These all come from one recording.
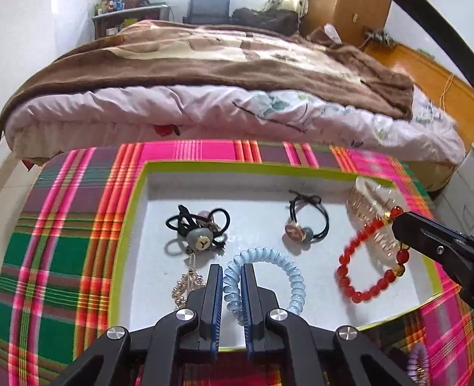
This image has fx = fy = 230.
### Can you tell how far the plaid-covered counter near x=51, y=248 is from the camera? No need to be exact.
0.15 m

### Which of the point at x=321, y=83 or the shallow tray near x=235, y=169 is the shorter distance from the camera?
the shallow tray near x=235, y=169

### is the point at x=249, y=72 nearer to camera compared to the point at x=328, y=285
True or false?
false

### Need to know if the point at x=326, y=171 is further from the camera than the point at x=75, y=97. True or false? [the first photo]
false

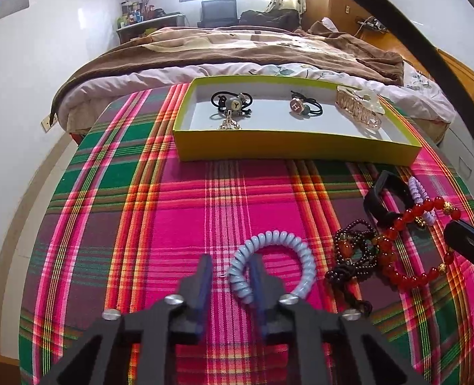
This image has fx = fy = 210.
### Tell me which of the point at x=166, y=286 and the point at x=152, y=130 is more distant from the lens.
the point at x=152, y=130

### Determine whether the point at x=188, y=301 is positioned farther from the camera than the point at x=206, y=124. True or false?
false

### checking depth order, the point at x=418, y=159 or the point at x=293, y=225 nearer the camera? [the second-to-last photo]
the point at x=293, y=225

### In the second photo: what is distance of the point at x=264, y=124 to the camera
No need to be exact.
0.23 m

